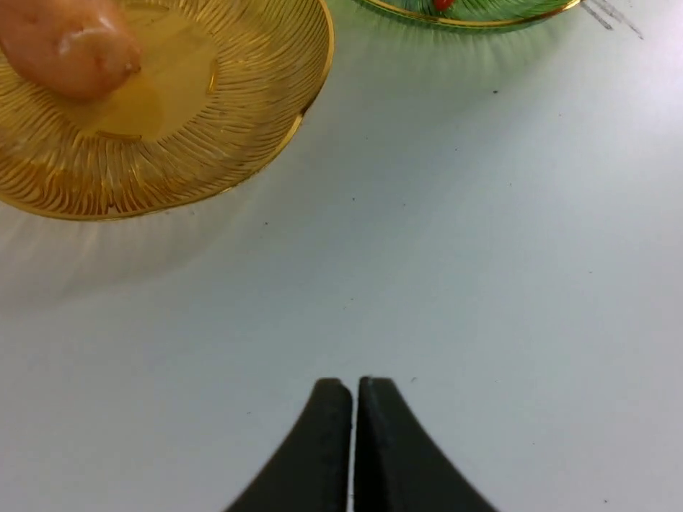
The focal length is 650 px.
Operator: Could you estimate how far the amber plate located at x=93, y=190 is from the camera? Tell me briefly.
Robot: Estimated at 14.7 inches.
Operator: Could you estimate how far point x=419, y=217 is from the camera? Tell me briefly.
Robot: Estimated at 15.4 inches.
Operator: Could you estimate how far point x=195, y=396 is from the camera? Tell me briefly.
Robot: Estimated at 13.5 inches.
